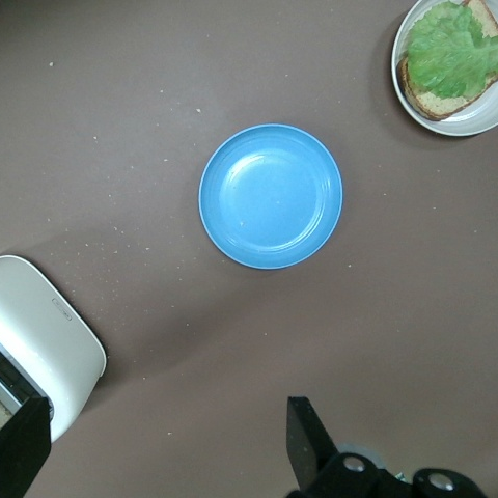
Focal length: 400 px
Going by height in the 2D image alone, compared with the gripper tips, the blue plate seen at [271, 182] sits higher.
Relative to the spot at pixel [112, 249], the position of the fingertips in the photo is lower.
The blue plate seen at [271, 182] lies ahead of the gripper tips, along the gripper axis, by 0.41 m.
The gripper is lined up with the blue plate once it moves 0.12 m to the right and 0.13 m up.
